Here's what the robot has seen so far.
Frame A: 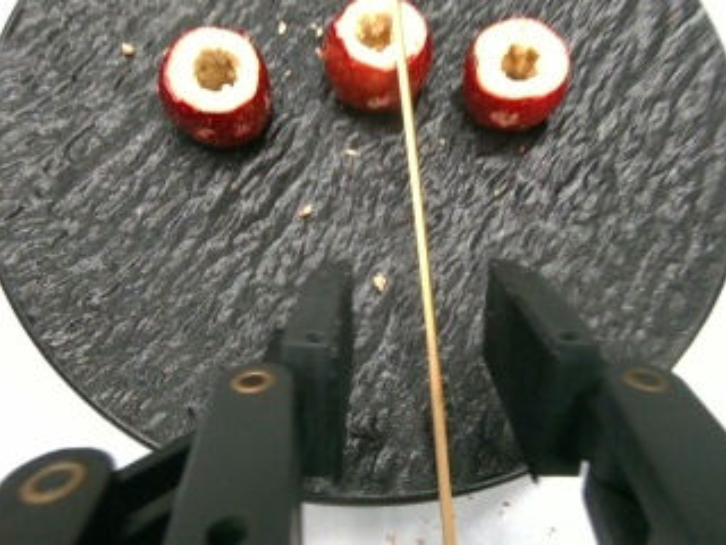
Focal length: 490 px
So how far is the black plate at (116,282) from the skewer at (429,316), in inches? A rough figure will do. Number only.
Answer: 3
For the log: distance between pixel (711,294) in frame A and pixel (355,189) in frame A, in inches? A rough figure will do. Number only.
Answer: 4
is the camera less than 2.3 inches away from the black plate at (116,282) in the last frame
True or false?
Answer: False.
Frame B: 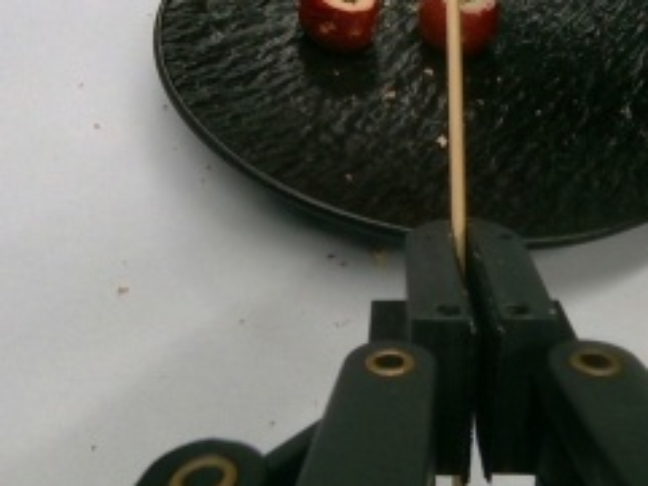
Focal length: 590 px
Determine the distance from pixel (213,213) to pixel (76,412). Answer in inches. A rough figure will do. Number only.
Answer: 3
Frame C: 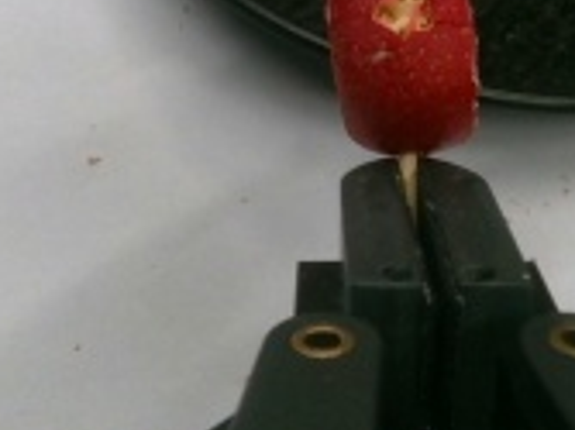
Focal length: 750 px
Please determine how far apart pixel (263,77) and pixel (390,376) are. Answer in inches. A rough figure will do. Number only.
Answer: 5
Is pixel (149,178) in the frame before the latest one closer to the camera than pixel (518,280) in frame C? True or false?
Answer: False.
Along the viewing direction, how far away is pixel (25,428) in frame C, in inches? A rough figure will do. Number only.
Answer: 5
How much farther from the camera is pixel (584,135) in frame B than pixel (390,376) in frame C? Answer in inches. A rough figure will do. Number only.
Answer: 5
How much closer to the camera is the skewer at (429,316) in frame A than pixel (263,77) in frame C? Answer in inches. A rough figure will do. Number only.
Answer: 2
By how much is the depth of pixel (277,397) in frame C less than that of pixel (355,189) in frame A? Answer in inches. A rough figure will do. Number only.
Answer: 3
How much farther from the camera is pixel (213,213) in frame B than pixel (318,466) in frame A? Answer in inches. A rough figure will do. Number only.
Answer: 4
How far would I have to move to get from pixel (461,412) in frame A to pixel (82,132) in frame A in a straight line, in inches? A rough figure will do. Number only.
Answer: 5
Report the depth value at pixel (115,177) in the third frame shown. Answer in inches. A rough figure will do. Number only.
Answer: 6
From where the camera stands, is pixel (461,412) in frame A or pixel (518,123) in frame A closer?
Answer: pixel (461,412) in frame A
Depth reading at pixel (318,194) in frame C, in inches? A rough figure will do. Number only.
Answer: 6
